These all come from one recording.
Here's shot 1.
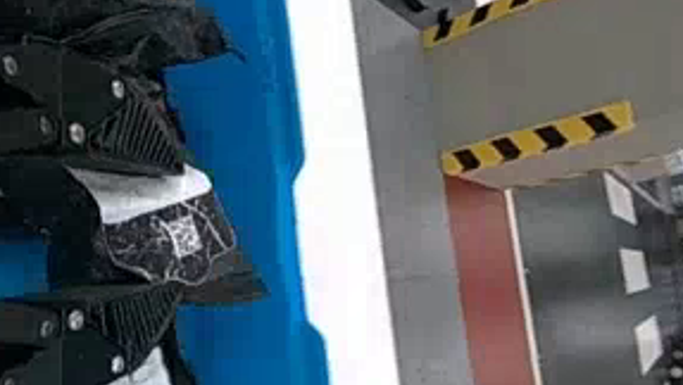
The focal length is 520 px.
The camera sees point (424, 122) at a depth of 2.4 meters.
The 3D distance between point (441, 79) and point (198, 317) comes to 2.3 meters.
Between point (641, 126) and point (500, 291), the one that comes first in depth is point (641, 126).
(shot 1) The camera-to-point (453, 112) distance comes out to 2.4 meters.
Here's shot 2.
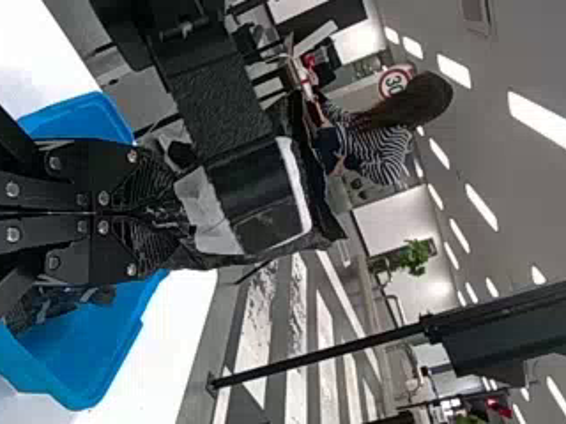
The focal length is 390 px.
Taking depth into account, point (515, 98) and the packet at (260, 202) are 4.2 meters apart.
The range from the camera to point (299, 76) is 1.8 meters.
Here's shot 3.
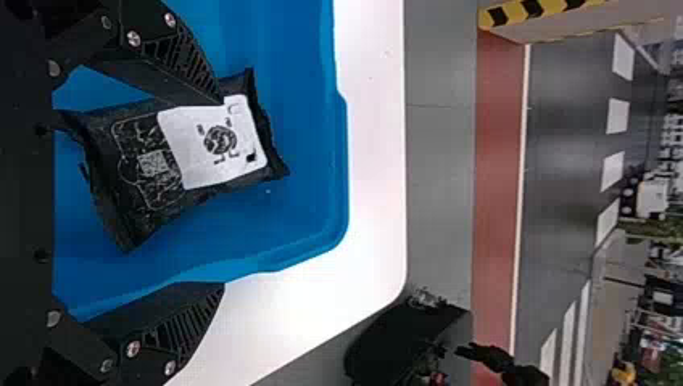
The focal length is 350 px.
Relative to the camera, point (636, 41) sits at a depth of 6.3 meters.
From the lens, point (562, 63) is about 3.5 meters away.
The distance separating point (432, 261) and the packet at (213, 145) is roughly 1.9 meters.
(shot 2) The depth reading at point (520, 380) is 1.7 meters.
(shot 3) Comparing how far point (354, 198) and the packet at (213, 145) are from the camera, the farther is point (354, 198).
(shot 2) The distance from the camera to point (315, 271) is 5.0 meters.
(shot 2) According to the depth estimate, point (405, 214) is 6.9 meters from the camera.
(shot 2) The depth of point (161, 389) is 0.5 meters.
